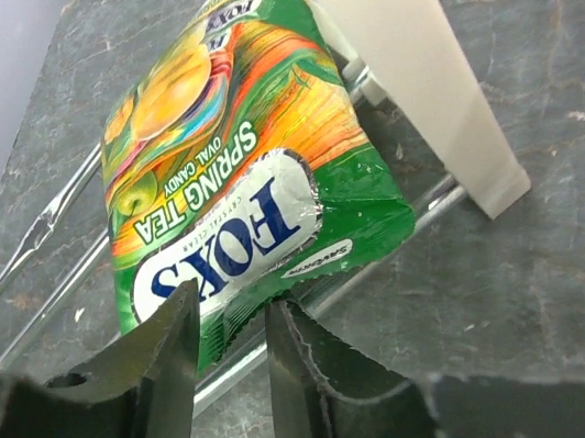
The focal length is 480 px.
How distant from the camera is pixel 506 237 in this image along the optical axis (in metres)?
0.17

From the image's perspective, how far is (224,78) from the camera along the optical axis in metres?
0.17

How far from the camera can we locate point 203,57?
0.611ft

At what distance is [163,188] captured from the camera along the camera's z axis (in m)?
0.18

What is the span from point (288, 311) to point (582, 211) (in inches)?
4.19

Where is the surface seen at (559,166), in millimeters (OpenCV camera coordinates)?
(87, -17, 168)

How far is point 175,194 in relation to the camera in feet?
0.59

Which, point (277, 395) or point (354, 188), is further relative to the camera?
point (354, 188)

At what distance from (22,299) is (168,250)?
211 mm

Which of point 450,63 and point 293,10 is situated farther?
point 293,10

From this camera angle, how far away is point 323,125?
14.7 centimetres

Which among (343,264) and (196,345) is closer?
(196,345)

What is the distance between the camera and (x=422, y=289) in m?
0.18

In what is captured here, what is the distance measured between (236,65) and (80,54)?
272 millimetres

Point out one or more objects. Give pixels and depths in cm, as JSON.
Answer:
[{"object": "green-and-white bag", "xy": [234, 191], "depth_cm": 15.9}]

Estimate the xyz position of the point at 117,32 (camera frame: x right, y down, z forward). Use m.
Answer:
(-0.136, -0.144, 0.358)

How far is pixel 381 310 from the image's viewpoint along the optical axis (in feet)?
0.60

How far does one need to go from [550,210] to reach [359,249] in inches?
2.59
